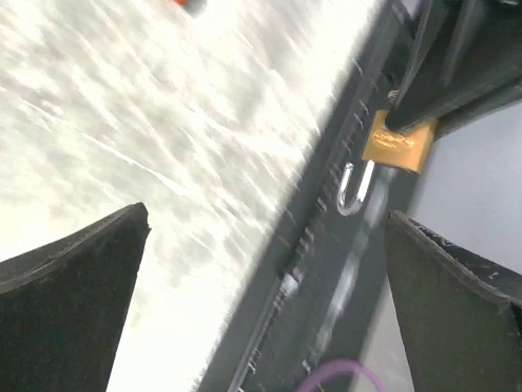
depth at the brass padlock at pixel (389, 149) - 22.2 cm
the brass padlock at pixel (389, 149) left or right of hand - right
